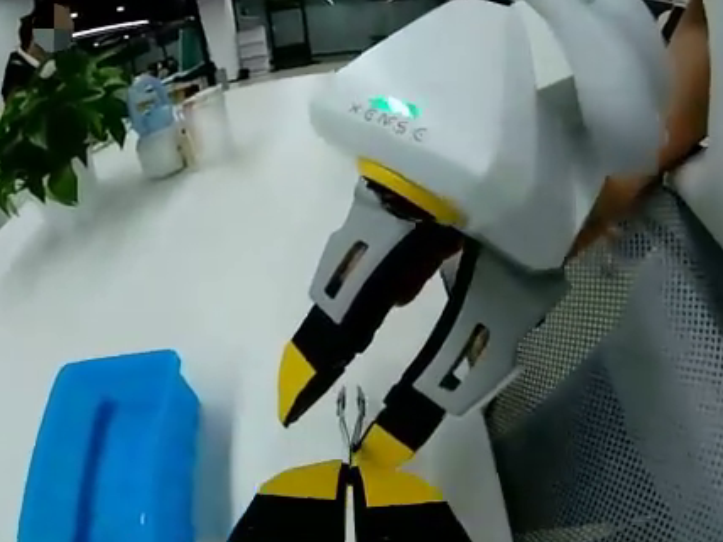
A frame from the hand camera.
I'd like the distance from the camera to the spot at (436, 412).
The depth is 0.126m.

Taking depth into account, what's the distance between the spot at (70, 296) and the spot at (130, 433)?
Around 0.263m, point to point.

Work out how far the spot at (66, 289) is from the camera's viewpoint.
0.361m or so.

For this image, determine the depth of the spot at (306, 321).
About 0.152m from the camera.

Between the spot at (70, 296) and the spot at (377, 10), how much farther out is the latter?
The spot at (377, 10) is farther by 4.142m.

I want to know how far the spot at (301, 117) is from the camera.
Depth: 0.771m.

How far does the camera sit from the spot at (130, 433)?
The camera is 0.212m from the spot at (130, 433).

